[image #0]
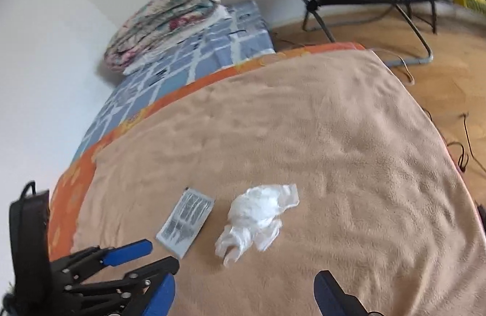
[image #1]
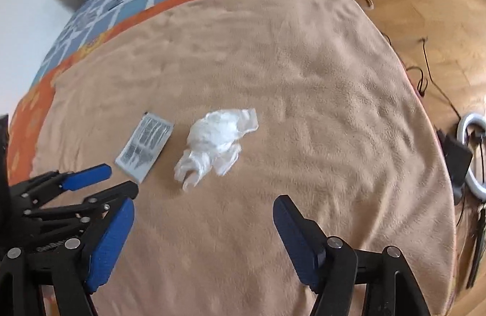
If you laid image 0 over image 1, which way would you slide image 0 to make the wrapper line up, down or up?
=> Up.
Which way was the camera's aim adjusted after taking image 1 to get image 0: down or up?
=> Up.
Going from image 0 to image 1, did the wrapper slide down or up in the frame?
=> Up.
